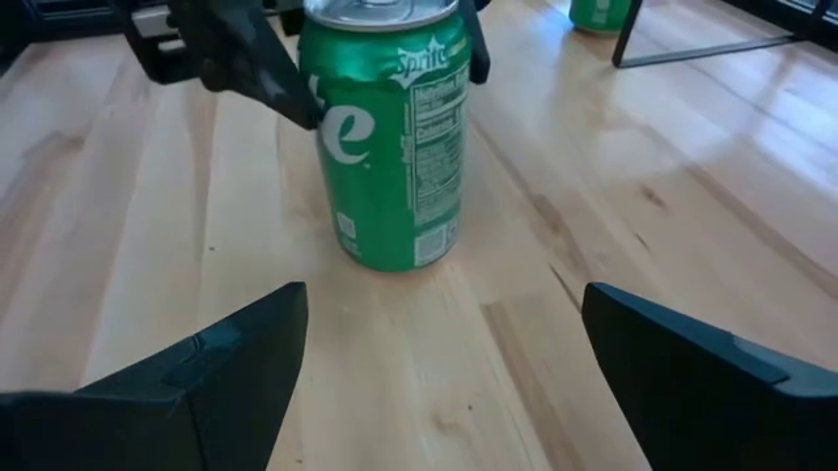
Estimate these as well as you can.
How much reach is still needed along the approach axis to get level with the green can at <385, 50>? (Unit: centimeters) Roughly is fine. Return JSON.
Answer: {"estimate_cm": 6}
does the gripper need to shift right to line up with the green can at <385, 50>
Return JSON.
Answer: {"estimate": false}
